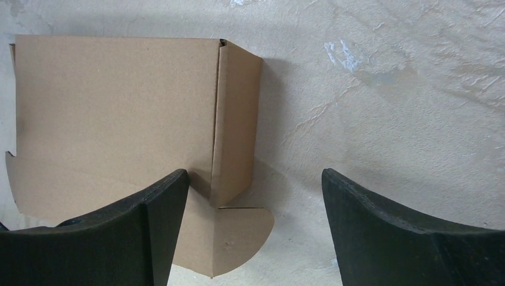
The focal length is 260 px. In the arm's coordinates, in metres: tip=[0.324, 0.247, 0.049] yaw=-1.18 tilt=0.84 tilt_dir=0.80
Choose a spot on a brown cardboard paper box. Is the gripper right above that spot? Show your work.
Brown cardboard paper box: at (137, 105)
Going straight down, the gripper lands at: (277, 161)
Error right in the image ~ -0.070 m
Error up in the image ~ 0.040 m
Image right, in the arm's axes = (cos(yaw), sin(yaw)) = (cos(-1.18), sin(-1.18)) = (0.381, -0.925)
Image up, in the arm's axes = (-sin(yaw), cos(yaw)) = (0.925, 0.381)
Move = error right * image right + error up * image up = -0.070 * (0.381, -0.925) + 0.040 * (0.925, 0.381) = (0.010, 0.080) m
New position = tip + move = (0.324, 0.247) + (0.010, 0.080) = (0.334, 0.327) m
Length of the move = sqrt(0.010**2 + 0.080**2) = 0.081 m
Lined up (within 0.02 m)? 0.081 >= 0.02, so no
